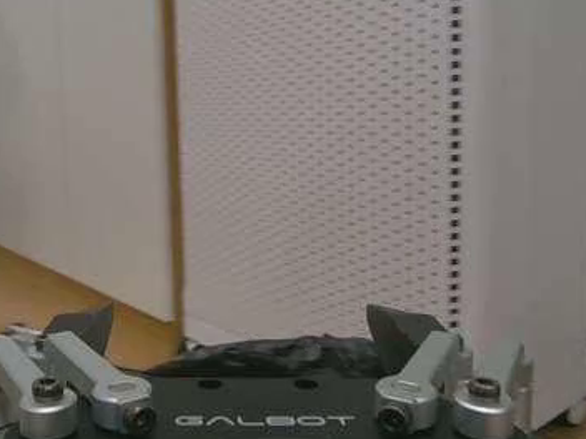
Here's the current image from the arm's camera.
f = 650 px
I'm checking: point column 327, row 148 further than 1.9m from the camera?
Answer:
no
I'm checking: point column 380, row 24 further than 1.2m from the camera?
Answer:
no
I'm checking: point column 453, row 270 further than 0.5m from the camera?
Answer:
yes
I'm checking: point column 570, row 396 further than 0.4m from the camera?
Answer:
yes
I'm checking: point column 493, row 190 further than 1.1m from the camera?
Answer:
no
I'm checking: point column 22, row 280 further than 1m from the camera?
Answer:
yes
